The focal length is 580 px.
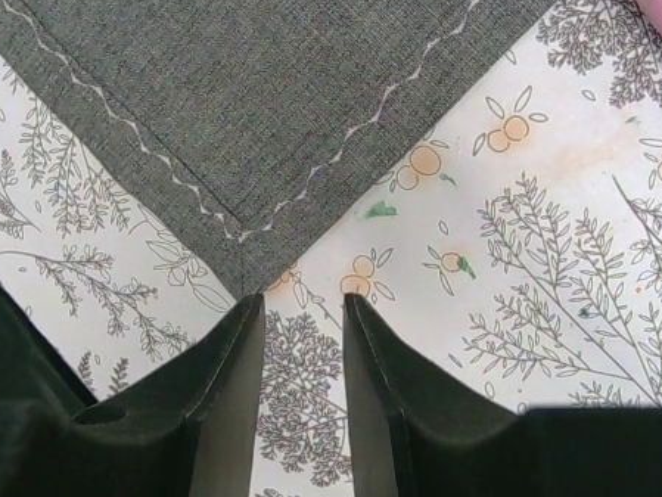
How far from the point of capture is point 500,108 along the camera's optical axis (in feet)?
0.74

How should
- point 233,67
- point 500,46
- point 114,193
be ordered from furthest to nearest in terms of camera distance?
point 114,193, point 233,67, point 500,46

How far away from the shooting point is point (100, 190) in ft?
0.86

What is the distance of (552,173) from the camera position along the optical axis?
0.23 meters

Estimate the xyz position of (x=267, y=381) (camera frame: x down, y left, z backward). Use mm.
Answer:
(61, 29, -266)

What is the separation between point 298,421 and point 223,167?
0.12 m

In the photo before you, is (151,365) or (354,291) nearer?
(354,291)

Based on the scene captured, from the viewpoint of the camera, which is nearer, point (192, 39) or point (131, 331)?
point (192, 39)

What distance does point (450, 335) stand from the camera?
247 mm

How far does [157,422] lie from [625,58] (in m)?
0.21

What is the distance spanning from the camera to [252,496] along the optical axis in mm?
280

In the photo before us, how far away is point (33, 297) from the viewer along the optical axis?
0.920ft

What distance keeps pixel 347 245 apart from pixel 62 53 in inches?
6.10

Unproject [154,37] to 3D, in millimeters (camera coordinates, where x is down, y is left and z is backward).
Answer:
(-91, 77, -245)

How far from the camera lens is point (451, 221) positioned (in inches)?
9.36

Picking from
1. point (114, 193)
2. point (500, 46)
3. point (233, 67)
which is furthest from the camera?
point (114, 193)

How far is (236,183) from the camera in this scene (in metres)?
0.25

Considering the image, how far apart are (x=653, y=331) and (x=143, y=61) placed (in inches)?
9.38

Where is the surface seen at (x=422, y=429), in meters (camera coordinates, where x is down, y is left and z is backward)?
(0.021, -0.010, -0.067)

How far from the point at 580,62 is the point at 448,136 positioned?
5.5cm

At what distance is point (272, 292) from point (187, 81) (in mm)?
99

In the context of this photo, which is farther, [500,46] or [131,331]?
[131,331]

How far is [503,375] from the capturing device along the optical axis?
0.807ft
